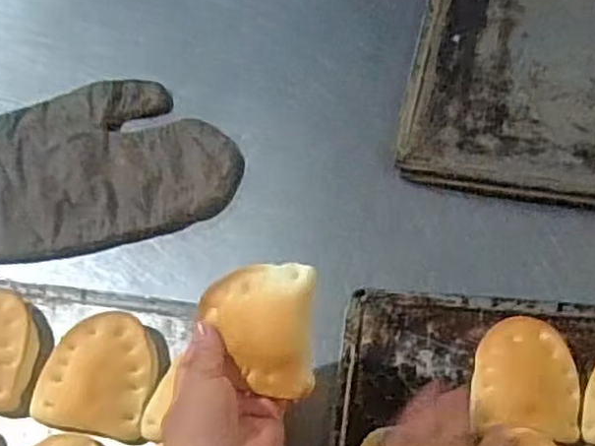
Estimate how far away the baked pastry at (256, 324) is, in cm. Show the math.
Edges: (263, 263), (264, 397)
Physical span ≈ 9.5 cm
Span in the image = √((264 - 263)² + (397 - 263)²) = 134 px
Focal length ≈ 670 px
Depth = focal length × physical span / span in the image = 670 × 9.5 / 134 = 47.5 cm
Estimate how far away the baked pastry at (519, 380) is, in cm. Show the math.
Edges: (527, 316), (528, 429)
Physical span ≈ 9.5 cm
Span in the image = √((528 - 527)² + (429 - 316)²) = 113 px
Depth = focal length × physical span / span in the image = 670 × 9.5 / 113 = 56.3 cm
